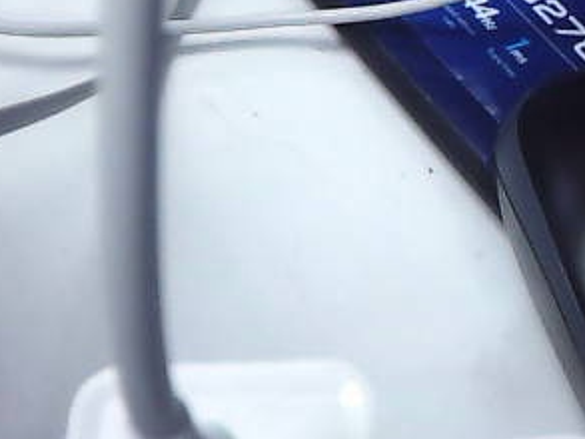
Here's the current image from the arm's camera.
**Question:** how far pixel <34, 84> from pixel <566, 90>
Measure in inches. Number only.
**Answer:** 4.7

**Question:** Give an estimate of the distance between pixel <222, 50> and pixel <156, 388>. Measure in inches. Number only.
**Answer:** 5.9

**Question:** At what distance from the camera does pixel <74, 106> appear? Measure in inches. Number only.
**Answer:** 8.2

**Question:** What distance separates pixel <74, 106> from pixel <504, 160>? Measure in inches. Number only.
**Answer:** 3.8

